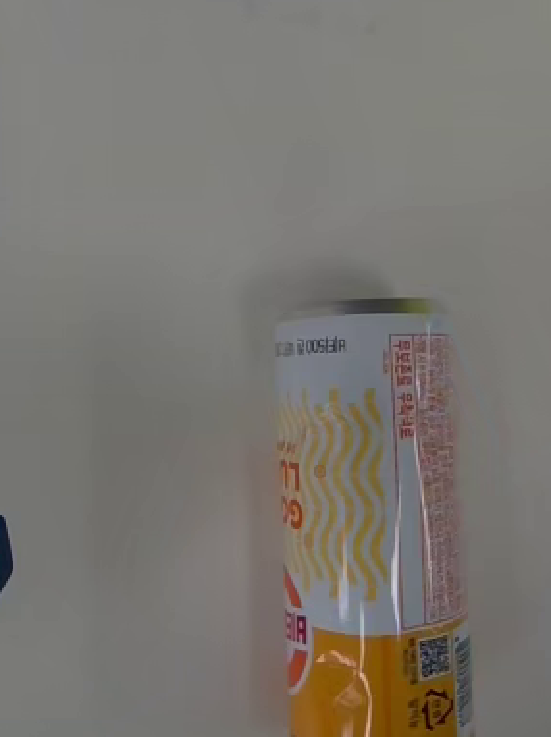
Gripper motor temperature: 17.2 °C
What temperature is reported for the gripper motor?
The gripper motor temperature is 17.2 °C.

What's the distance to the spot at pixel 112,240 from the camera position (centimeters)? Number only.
23.7

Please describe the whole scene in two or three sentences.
A slim drink can with a white and orange label appears upside down against a plain greyish surface. Its label carries Korean text, wavy lines, a QR code and a recycling symbol. A small part of a dark blue object is visible at the left edge of the image.

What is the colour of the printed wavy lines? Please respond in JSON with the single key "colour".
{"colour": "yellow"}

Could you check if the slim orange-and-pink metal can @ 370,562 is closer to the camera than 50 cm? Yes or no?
yes

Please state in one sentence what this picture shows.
The picture shows a slim white and orange drink can with Korean text against a plain, pale grey surface.

